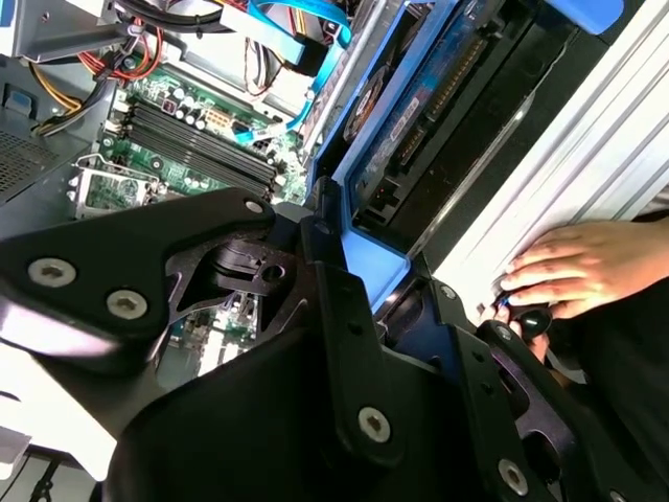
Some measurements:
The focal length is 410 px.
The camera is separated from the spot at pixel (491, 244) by 460mm.
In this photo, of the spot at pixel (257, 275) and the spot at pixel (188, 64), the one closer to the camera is the spot at pixel (257, 275).
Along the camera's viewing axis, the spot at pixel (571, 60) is 198mm out.
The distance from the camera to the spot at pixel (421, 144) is 134mm.
